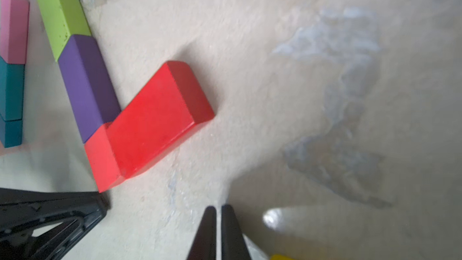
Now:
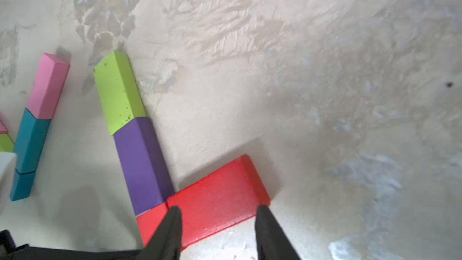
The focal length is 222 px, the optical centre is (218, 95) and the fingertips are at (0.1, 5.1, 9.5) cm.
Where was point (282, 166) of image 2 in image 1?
[224, 59]
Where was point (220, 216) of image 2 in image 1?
[157, 134]
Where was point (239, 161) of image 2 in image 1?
[166, 65]
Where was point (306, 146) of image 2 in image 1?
[251, 24]
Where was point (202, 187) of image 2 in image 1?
[137, 104]
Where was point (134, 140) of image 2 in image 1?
[74, 62]
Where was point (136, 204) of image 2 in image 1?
[83, 136]
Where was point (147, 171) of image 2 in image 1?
[87, 95]
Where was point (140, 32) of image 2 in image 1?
out of view
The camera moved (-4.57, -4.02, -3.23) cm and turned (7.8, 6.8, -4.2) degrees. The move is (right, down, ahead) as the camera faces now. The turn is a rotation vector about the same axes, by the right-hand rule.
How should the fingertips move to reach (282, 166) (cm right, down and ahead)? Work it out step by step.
In image 1: (224, 59)
Lens distortion: small
Corrected for the turn = (224, 59) rotated by (-7.8, -6.8, 4.2) degrees = (199, 89)
Disparity in x = 199 - 282 = -83 px
Pixels from centre = 199 - 218 = -19 px
Depth = (focal length · move right - pixels from centre · move ahead) / disparity = (222 · (-4.57) - (-19) · (-3.23)) / (-83) = (-1014.54 - 61.37) / (-83) = -1075.91 / (-83) = 13.0 cm
Right of the camera ≈ 3.7 cm
Down from the camera ≈ 3.8 cm
From the fingertips = (right, down, depth) - fingertips = (3.7, 3.8, 13.0) - (0.1, 5.1, 9.5) = (3.6, -1.3, 3.5) cm
Would closing now pinch that exact spot? no
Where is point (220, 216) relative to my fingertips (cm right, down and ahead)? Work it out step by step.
In image 1: (157, 134)
Lens distortion: small
Corrected for the turn = (157, 134) rotated by (-7.8, -6.8, 4.2) degrees = (121, 163)
Disparity in x = 121 - 220 = -99 px
Pixels from centre = 121 - 218 = -97 px
Depth = (focal length · move right - pixels from centre · move ahead) / disparity = (222 · (-4.57) - (-97) · (-3.23)) / (-99) = (-1014.54 - 313.31) / (-99) = -1327.85 / (-99) = 13.4 cm
Right of the camera ≈ 0.1 cm
Down from the camera ≈ 6.9 cm
From the fingertips = (right, down, depth) - fingertips = (0.1, 6.9, 13.4) - (0.1, 5.1, 9.5) = (0.0, 1.8, 3.9) cm
Would closing now pinch that exact spot? no
